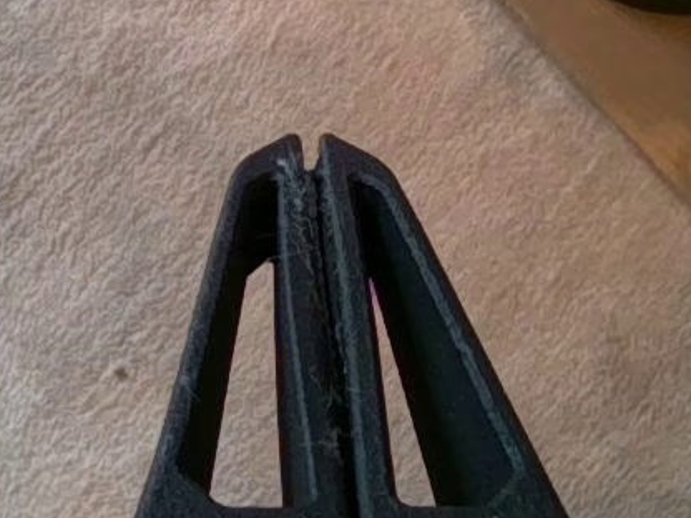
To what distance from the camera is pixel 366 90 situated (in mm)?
692

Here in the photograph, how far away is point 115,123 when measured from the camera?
66.6 centimetres

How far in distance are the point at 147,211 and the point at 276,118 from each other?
99mm

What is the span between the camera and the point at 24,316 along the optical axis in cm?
64.7

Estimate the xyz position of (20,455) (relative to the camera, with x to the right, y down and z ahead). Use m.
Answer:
(-0.198, 0.120, 0.640)

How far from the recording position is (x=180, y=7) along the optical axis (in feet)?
2.23

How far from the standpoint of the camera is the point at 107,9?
0.67 m

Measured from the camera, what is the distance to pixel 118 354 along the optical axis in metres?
0.65

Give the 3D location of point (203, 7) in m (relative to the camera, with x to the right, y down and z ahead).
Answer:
(-0.092, -0.160, 0.681)

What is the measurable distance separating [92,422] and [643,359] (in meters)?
0.34

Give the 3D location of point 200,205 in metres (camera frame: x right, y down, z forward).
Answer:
(-0.091, -0.033, 0.655)

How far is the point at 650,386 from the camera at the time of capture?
70.2 cm

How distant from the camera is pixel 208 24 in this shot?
681 millimetres

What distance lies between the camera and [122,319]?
0.66m

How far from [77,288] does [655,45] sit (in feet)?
1.32
